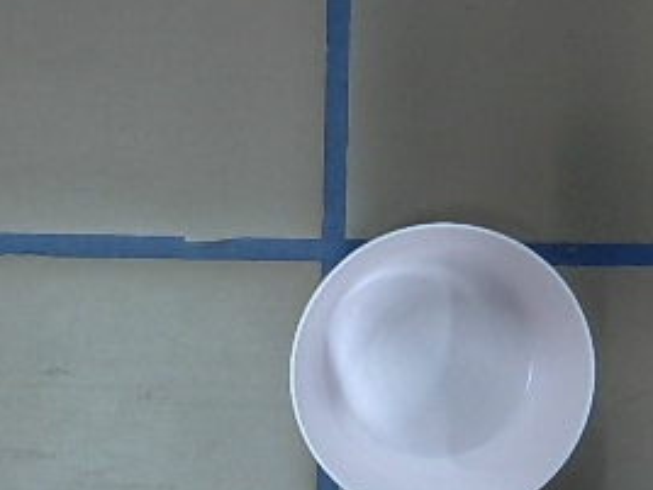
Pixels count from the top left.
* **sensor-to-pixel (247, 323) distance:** 487 millimetres
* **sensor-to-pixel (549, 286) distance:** 451 millimetres
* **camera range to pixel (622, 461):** 487 millimetres
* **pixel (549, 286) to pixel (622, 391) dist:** 70 millimetres
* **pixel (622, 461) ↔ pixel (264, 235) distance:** 184 millimetres
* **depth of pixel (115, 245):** 486 millimetres
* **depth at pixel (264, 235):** 485 millimetres
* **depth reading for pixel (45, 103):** 484 millimetres
